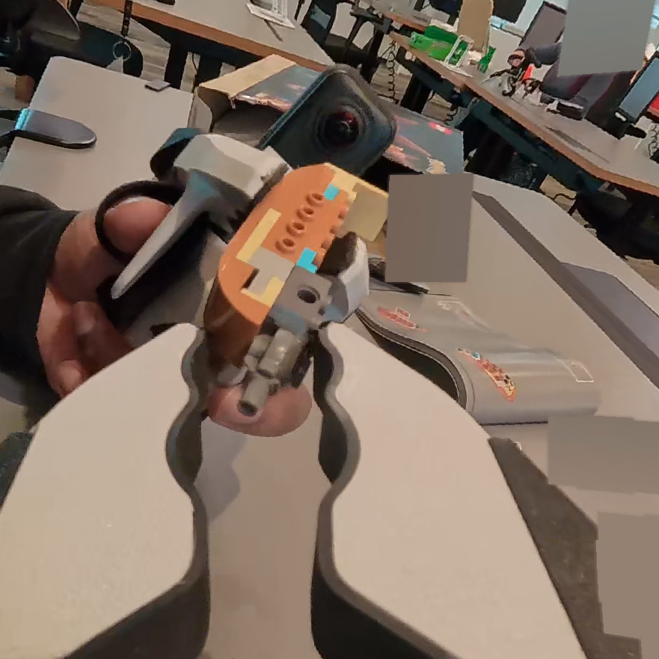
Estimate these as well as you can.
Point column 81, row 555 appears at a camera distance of 2.7 inches.
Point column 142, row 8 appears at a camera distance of 67.2 inches.
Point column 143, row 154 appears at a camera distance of 23.0 inches.
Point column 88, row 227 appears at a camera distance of 9.2 inches.
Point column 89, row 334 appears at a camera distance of 9.1 inches.
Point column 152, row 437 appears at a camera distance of 3.5 inches.
